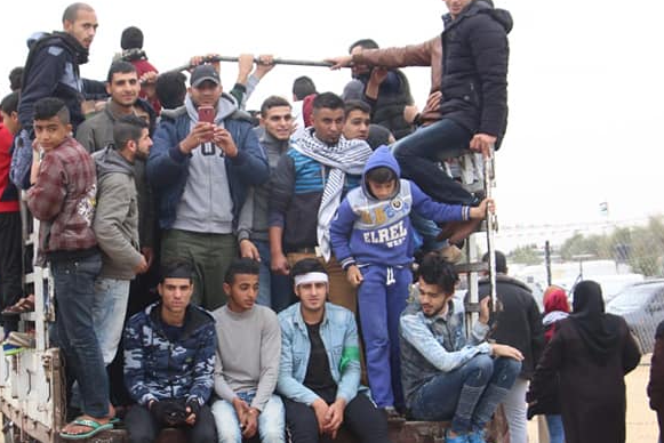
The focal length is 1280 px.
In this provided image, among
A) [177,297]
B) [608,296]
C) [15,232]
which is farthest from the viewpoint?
[608,296]

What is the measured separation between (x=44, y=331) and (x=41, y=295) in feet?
0.59

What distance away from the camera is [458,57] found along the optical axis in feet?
23.1

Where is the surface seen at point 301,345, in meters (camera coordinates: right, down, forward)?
(-0.16, 0.62, 6.47)

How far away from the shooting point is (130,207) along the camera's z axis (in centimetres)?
633

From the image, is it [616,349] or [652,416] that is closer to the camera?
[616,349]

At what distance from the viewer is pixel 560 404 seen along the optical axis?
8.93 meters

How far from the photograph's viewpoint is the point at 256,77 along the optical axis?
7.62 metres

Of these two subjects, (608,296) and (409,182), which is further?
(608,296)

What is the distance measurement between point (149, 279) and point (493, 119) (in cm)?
211

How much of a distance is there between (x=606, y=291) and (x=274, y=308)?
26044 millimetres

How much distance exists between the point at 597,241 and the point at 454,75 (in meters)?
19.7

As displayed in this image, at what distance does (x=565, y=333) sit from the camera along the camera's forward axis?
8.80m

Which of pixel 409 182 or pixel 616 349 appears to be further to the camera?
pixel 616 349

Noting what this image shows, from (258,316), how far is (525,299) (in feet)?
14.2

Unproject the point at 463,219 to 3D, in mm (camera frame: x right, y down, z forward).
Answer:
(715, -10, 7012)

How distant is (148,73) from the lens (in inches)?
324

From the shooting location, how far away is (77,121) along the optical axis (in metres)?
7.28

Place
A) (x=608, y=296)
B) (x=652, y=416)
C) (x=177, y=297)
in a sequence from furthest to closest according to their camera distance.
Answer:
1. (x=608, y=296)
2. (x=652, y=416)
3. (x=177, y=297)

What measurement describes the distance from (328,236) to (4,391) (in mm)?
2734

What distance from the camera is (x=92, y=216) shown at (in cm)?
612

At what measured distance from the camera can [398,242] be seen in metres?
6.87

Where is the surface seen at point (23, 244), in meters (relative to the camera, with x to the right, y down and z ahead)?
(-1.83, 0.14, 7.58)
